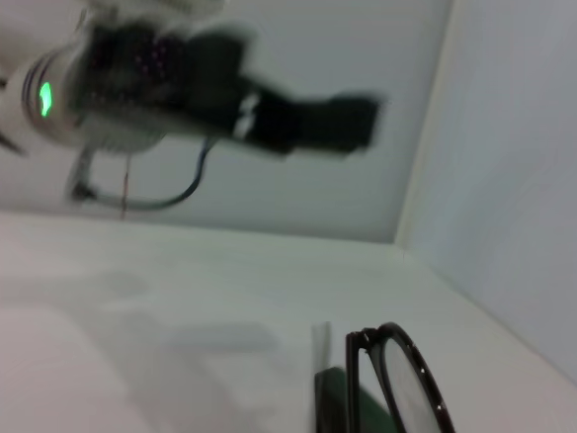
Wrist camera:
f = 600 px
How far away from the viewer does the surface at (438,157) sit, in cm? ~71 cm
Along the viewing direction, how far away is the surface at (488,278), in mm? ~619 mm
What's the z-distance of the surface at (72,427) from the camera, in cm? ~36 cm
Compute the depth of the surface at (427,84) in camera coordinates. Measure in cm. ~72 cm
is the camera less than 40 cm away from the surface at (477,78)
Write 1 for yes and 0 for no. 0
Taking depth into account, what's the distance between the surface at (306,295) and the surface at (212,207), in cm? ~19 cm
